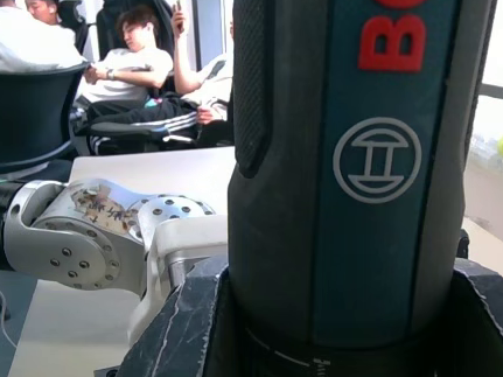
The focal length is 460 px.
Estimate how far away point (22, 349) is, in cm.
28.3
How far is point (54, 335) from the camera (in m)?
0.292
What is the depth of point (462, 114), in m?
0.061
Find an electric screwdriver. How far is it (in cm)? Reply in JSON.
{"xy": [362, 29], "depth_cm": 5.6}
